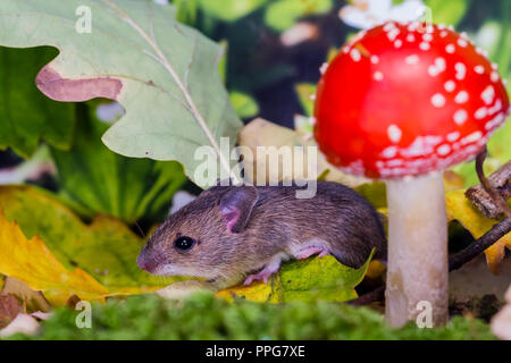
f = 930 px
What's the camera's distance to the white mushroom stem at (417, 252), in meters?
Roughly 0.261 m.
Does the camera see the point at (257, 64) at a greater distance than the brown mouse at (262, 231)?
Yes.
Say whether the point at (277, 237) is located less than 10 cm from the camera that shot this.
No.
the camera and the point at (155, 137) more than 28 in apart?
No.
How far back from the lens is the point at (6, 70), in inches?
Roughly 13.8 in.
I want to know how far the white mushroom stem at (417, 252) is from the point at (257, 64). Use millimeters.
Roughly 150 mm.
